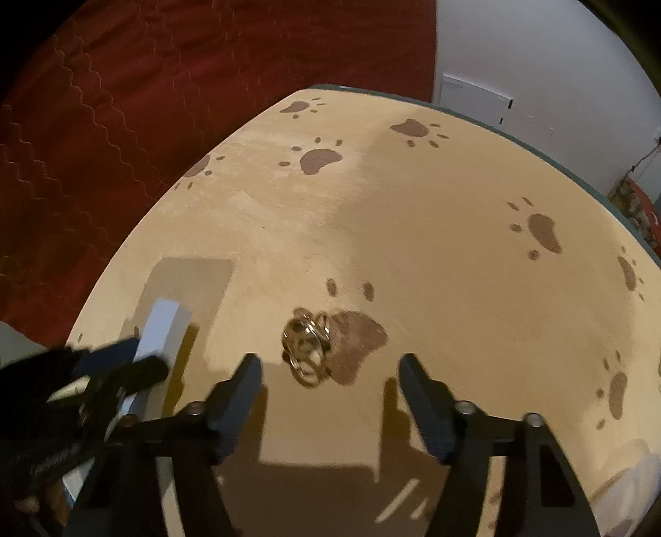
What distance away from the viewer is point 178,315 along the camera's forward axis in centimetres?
13.9

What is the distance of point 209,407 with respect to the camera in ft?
0.25

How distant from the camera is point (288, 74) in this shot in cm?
30.0

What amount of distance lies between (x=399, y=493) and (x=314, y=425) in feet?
0.22

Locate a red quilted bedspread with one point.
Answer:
(124,103)

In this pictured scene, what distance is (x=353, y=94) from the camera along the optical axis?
284 mm

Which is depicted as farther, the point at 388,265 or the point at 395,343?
the point at 388,265

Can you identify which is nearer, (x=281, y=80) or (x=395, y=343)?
(x=395, y=343)

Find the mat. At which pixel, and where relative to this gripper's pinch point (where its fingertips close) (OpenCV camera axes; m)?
(413, 231), offset (0.058, -0.079, 0.044)

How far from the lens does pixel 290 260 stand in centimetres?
17.7

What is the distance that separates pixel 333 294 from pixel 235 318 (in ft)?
0.22

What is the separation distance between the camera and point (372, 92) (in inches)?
11.19

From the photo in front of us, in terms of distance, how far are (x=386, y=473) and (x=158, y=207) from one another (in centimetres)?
32.9

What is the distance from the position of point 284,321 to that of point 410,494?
0.436 feet

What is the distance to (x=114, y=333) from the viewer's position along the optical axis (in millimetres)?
174

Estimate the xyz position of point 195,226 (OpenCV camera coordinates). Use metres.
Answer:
(-0.127, -0.060, 0.208)

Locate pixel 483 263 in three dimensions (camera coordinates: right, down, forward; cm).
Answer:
(10.7, -1.9, 15.6)

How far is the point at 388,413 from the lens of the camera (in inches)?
5.05

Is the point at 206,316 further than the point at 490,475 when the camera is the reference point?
Yes
